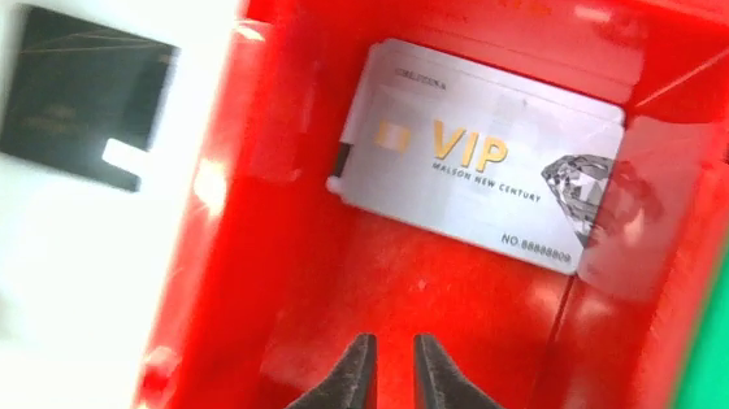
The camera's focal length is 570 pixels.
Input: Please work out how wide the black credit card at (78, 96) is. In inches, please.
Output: That'd be about 2.3 in.
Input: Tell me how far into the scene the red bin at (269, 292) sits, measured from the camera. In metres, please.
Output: Maybe 0.180 m.
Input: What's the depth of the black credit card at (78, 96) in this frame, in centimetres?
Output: I'd estimate 20.0 cm.
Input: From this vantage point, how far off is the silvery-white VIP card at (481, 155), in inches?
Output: 7.6 in.
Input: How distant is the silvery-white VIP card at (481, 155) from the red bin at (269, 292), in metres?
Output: I'd say 0.085 m.
